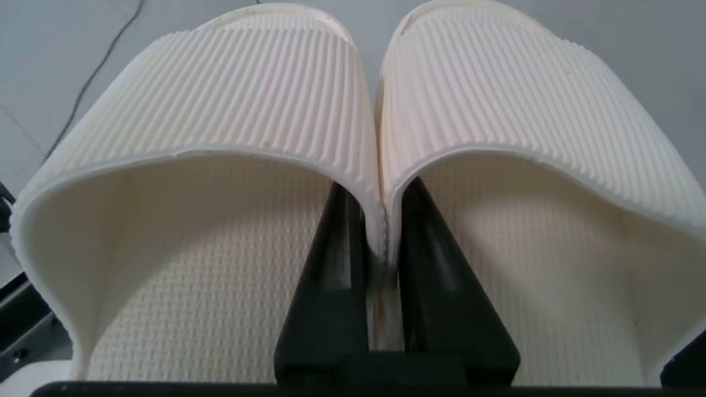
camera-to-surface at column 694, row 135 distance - 0.33 m
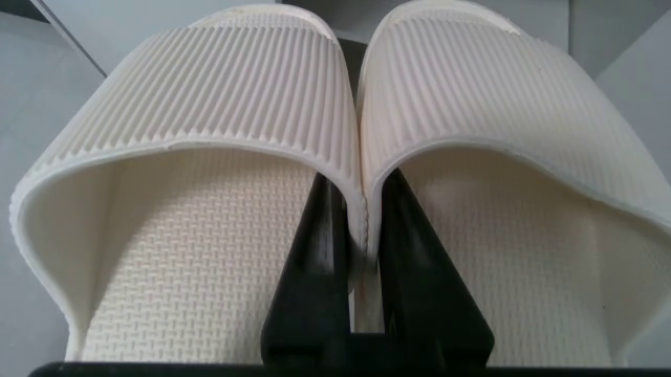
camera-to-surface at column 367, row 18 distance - 0.39 m
